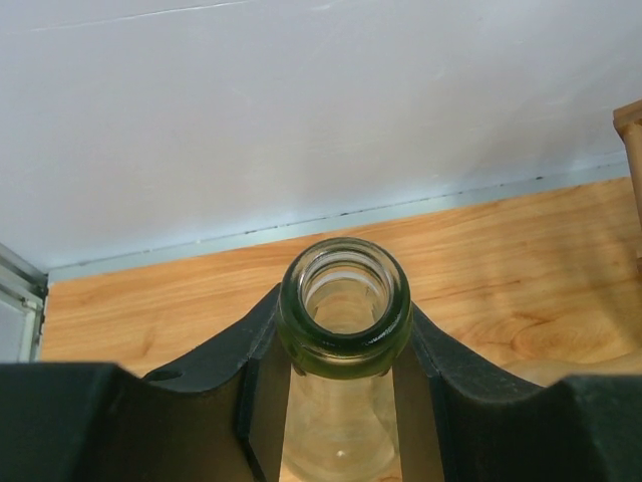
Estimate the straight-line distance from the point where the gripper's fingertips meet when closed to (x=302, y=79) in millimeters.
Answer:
218

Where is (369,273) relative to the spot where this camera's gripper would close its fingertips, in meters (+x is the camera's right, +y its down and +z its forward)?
(0.005, -0.011, -0.035)

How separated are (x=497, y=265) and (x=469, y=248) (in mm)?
31

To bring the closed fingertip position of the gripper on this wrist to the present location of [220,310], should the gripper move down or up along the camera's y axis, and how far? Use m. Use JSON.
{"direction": "down", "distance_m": 0.046}

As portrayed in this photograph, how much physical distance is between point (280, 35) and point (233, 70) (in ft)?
0.14

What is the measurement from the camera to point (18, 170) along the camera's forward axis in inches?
13.61

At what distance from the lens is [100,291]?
43.6 centimetres

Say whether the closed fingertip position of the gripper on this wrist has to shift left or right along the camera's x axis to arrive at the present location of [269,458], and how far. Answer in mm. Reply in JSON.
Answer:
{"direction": "left", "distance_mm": 20}

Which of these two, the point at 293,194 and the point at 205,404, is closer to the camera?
the point at 205,404

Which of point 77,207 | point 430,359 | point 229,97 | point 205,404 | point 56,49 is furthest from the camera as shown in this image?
point 77,207

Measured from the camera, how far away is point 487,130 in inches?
15.78

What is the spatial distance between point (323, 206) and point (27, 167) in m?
0.26

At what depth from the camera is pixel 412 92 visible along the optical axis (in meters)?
0.35

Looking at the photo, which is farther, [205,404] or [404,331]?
[404,331]

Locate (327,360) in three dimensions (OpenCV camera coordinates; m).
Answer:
(0.002, 0.028, 0.100)

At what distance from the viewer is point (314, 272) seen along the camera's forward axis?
114 mm

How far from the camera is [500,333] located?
38.6 centimetres

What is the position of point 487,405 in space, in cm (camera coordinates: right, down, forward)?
(1.9, 1.8, 4.7)

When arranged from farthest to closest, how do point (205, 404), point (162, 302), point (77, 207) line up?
point (162, 302)
point (77, 207)
point (205, 404)

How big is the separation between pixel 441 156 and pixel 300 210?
155 millimetres

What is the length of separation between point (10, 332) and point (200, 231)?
202 millimetres

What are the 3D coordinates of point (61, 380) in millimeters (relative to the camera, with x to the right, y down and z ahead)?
(-21, 11, 35)

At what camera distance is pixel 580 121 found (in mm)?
413

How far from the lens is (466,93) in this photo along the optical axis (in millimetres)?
357

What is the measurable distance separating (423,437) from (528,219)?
41.7cm

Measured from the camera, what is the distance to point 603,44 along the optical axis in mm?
335

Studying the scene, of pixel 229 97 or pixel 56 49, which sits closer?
pixel 56 49
